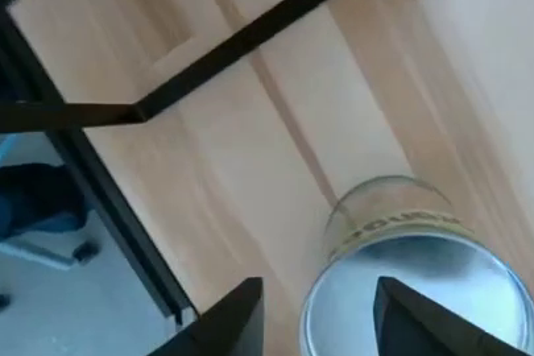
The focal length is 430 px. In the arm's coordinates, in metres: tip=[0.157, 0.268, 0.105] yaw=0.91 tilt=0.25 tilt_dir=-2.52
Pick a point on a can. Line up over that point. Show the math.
Can: pixel (398, 236)
Going straight down, the gripper lands at: (351, 206)
Error right in the picture: about 0.019 m
Error up in the picture: about 0.008 m (measured in the arm's xy plane; from this camera angle, the point appears below the landing spot)
Picture right, in the arm's axes = (cos(yaw), sin(yaw)) = (cos(0.91), sin(0.91)) = (0.614, 0.790)
Picture up, in the arm's axes = (-sin(yaw), cos(yaw)) = (-0.790, 0.614)
Move = error right * picture right + error up * picture up = 0.019 * (0.614, 0.790) + 0.008 * (-0.790, 0.614) = (0.005, 0.020) m
Goal = tip + move = (0.157, 0.268) + (0.005, 0.020) = (0.162, 0.288) m
Distance to move = sqrt(0.005^2 + 0.020^2) = 0.021 m
Lined up to begin with (within 0.02 m)? 0.021 >= 0.02, so no
